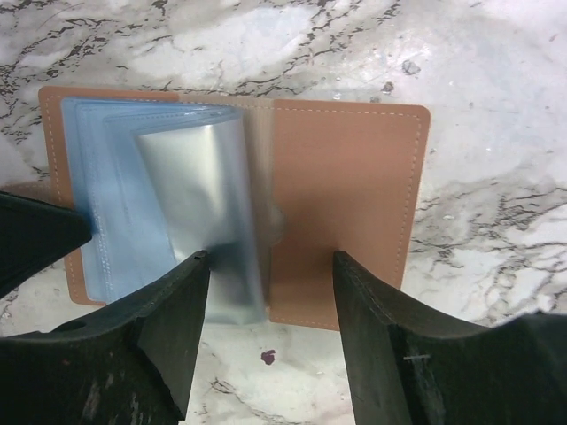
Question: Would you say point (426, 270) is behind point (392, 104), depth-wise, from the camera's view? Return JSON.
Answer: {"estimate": true}

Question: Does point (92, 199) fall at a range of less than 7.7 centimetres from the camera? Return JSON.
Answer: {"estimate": false}

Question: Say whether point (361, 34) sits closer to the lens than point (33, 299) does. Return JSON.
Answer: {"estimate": true}

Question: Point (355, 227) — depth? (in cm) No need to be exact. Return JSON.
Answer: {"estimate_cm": 16}

